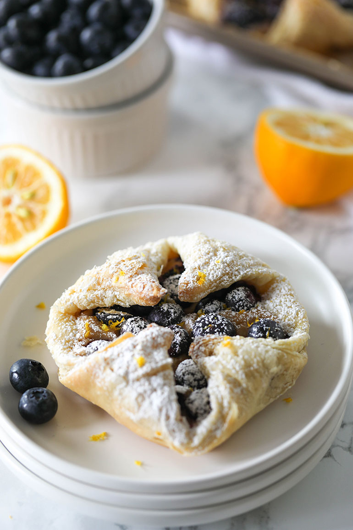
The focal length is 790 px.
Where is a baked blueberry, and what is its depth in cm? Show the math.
Position in the image: (213, 326)
Edges: (194, 325), (235, 326)
Size in the image = √((235 - 194)² + (326 - 325)²) = 41 px
Actual size ≈ 1.8 cm
Depth = focal length · actual size / size in the image = 790 · 1.8 / 41 = 34.7 cm
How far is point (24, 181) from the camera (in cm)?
45.3
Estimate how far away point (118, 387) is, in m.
0.320
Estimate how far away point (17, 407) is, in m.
0.334
